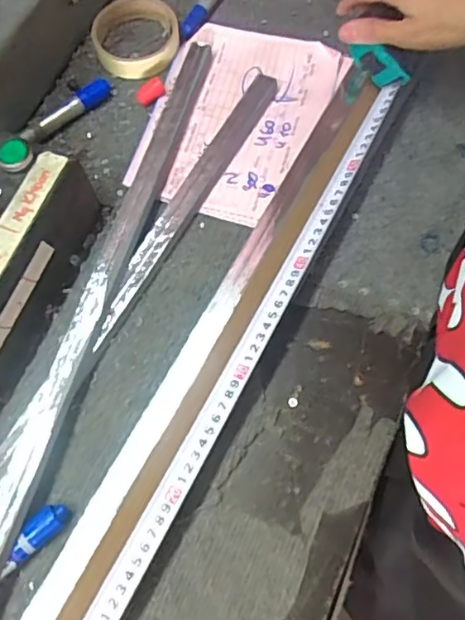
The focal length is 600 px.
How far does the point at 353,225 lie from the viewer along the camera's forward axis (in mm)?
516

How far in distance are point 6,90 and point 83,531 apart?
38.2 cm

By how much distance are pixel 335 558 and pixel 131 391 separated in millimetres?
194

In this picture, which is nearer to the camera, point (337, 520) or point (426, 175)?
point (337, 520)

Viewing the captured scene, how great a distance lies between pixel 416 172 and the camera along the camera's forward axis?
537 millimetres

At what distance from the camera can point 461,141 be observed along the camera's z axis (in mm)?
544

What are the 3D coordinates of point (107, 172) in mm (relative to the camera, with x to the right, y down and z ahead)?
(-118, -129, 548)

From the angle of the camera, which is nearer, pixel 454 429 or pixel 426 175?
pixel 454 429

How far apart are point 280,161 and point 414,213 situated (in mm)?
127

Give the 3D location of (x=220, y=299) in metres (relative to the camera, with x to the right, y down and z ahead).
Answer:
(-0.010, -0.009, 0.492)

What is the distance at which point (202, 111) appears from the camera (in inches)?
22.33

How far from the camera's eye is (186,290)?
0.505m

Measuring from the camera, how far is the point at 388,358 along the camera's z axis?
0.481 meters

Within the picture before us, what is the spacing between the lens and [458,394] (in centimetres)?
26.6

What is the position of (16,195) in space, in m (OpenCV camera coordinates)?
(-0.167, -0.088, 0.449)

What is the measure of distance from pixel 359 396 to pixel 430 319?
0.085 metres

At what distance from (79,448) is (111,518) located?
0.061 meters

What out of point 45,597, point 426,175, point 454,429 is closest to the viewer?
point 454,429

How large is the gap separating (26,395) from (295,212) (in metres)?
0.268

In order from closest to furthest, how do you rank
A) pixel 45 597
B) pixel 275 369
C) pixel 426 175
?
pixel 45 597
pixel 275 369
pixel 426 175

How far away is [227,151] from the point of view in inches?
21.38

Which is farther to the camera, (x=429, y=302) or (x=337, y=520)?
(x=429, y=302)

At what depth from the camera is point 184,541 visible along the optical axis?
1.439 feet
